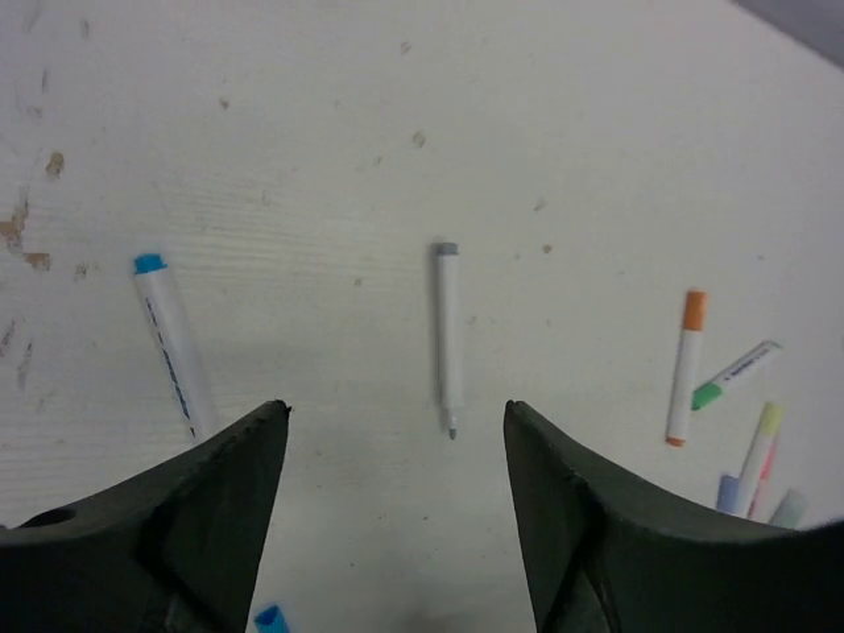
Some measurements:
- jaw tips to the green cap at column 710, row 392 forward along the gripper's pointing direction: 15 centimetres
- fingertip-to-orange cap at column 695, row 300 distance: 34 centimetres
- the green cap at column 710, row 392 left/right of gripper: right
